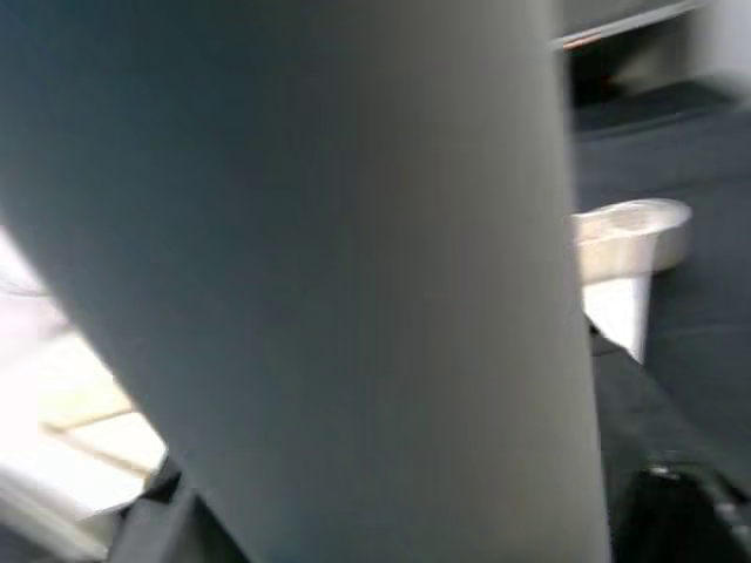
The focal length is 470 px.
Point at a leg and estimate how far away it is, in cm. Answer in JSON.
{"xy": [330, 282], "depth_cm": 3.8}
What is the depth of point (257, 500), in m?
0.050
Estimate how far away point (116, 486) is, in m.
0.287
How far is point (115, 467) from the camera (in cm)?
30.3
